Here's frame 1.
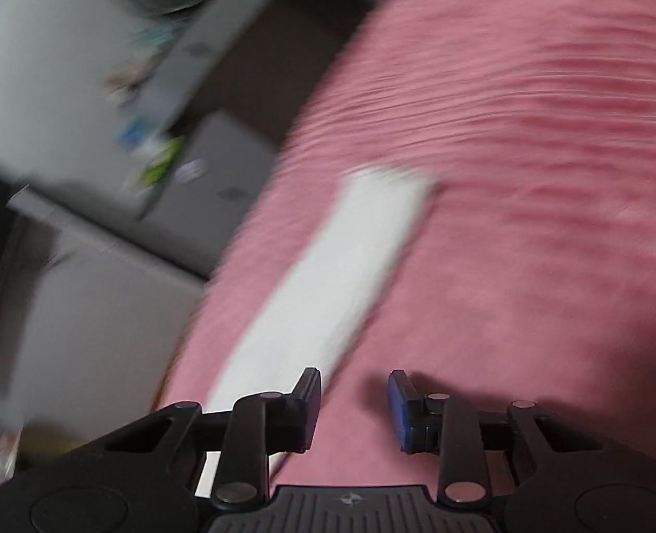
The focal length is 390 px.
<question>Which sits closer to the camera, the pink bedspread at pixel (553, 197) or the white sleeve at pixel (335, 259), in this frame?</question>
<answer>the pink bedspread</answer>
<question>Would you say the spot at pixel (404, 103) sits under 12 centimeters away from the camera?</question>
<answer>no</answer>
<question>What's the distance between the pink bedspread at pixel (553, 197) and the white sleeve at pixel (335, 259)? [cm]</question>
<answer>12.9 centimeters</answer>
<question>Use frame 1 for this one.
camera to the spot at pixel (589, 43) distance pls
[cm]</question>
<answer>14.6 centimeters</answer>
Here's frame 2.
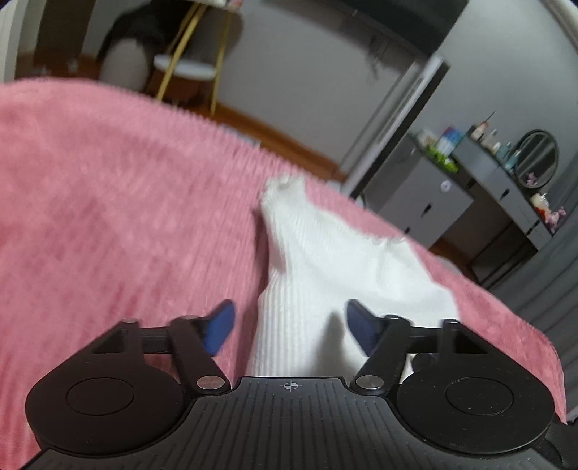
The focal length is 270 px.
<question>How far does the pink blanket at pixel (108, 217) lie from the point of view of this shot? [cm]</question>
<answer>18.9 centimeters</answer>
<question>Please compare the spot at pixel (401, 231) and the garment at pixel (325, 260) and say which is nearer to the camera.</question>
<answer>the garment at pixel (325, 260)</answer>
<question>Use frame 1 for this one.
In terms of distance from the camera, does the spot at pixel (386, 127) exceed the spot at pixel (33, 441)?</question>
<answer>no</answer>
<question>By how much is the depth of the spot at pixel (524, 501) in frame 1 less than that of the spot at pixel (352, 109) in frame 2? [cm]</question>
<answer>144.5 centimeters</answer>
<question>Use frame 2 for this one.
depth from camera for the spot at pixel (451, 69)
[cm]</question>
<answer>110.5 centimeters</answer>
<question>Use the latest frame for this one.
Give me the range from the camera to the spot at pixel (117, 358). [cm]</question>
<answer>6.3 centimeters</answer>
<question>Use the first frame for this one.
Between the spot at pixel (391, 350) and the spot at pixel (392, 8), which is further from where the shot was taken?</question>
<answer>the spot at pixel (392, 8)</answer>
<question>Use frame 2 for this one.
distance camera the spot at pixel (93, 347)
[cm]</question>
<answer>6.7 centimeters</answer>
